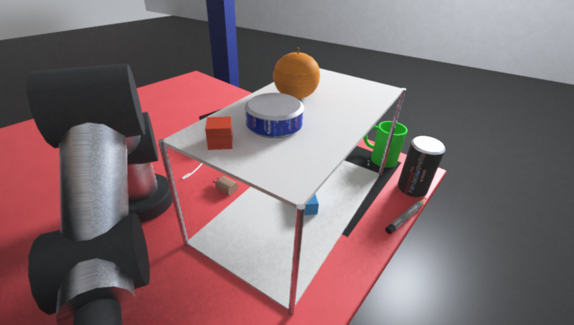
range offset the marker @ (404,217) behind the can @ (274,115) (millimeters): 189
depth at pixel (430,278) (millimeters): 1186
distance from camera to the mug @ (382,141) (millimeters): 718
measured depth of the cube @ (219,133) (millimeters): 384
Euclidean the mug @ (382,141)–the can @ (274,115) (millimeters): 395
